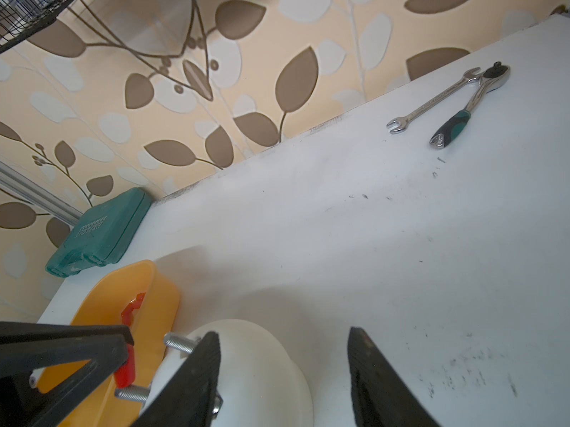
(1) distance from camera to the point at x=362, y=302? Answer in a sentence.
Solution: The point at x=362, y=302 has a depth from the camera of 9.8 inches.
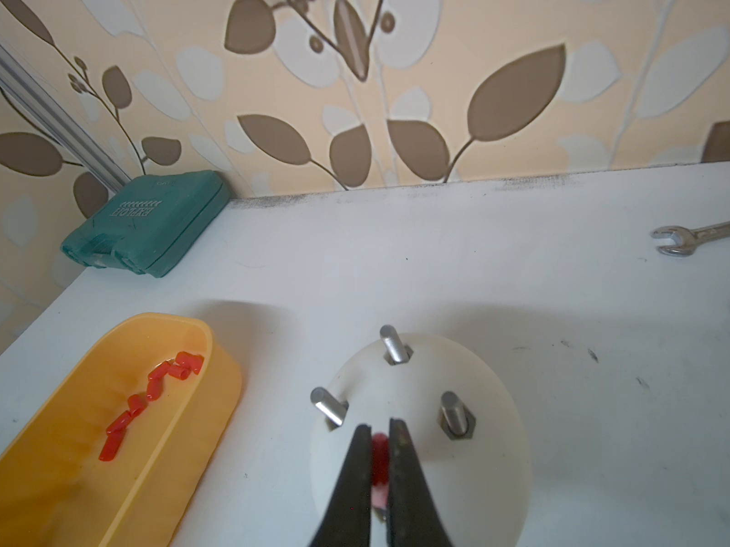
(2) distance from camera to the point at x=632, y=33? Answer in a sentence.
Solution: The point at x=632, y=33 has a depth from the camera of 10.5 inches.
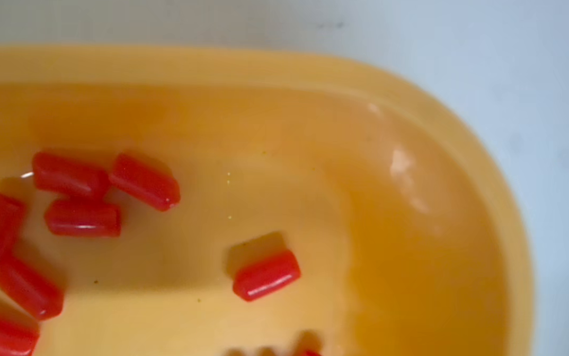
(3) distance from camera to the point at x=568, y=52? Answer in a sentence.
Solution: The point at x=568, y=52 has a depth from the camera of 6.1 inches.
